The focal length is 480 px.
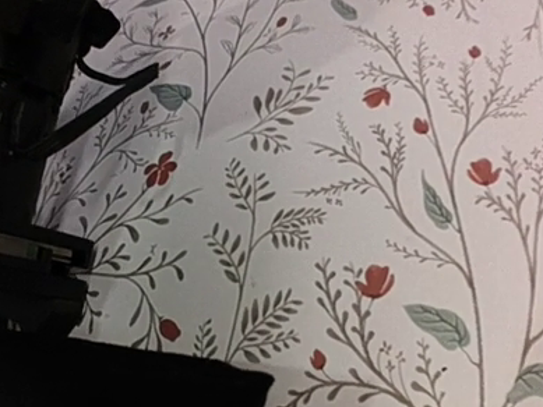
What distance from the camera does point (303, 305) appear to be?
0.16 meters

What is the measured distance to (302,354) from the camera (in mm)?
153

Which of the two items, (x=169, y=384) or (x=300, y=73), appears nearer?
(x=169, y=384)

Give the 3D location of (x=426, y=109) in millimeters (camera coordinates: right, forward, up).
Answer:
(63, 184, 38)

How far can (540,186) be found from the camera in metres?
0.15

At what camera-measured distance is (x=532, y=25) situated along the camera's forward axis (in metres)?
0.18

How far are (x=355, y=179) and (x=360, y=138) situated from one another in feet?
0.06

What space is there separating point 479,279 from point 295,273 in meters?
0.06

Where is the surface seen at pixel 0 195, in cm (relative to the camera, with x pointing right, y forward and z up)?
(-10.0, 15.7, 0.4)

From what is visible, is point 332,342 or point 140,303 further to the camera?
point 140,303

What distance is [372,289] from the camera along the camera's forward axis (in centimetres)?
15.6

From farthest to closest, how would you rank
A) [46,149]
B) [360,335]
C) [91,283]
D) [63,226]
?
[63,226] > [91,283] > [46,149] > [360,335]

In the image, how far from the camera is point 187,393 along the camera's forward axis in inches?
5.99

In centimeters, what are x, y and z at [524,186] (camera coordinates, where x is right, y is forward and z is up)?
(9.0, 15.3, 0.7)

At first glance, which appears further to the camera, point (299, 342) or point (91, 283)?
point (91, 283)

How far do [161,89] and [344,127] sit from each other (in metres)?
0.11

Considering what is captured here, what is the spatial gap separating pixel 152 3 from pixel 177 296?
0.734 ft

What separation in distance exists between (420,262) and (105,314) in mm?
129

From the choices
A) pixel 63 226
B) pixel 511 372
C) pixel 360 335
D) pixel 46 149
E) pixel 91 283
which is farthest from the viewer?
pixel 63 226

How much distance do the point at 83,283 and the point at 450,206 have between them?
14.9cm

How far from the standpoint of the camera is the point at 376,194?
0.17 metres

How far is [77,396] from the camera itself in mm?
161

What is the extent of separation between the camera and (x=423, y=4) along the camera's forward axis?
21.3 centimetres
